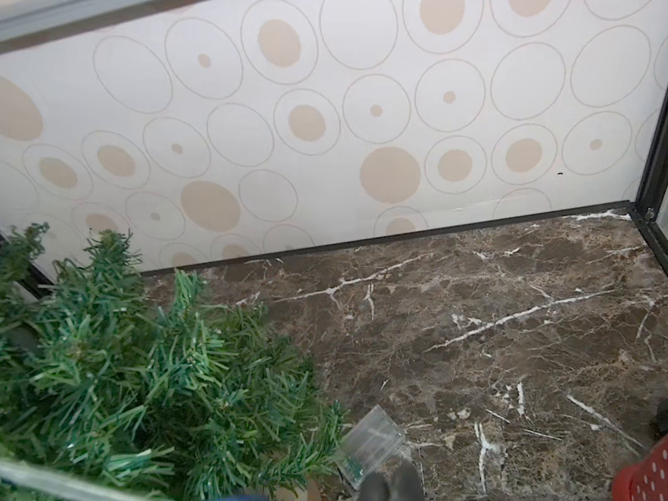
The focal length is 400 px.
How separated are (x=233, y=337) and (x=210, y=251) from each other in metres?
0.566

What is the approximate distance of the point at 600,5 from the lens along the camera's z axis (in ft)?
1.565

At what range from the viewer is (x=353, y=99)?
61.0 cm

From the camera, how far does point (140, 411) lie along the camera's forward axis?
0.759ft

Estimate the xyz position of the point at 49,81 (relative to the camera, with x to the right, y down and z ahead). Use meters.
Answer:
(-0.408, -0.228, 0.657)

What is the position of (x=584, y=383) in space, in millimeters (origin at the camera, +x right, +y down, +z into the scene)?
(301, 150, 438)

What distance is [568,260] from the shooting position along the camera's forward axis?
56.7cm

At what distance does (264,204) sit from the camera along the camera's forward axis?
0.758m

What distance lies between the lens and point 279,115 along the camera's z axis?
64.5 centimetres

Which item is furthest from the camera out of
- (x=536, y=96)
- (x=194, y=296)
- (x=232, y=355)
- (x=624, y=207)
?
(x=624, y=207)

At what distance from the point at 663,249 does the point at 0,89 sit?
1.057 m

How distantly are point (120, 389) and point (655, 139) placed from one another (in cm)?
72.6

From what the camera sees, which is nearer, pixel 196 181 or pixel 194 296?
pixel 194 296

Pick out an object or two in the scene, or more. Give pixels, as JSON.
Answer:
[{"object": "clear plastic box", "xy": [372, 444]}]

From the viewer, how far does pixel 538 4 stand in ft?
1.605

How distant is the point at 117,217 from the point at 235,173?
0.263m

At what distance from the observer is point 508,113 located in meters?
0.585

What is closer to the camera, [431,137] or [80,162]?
[431,137]
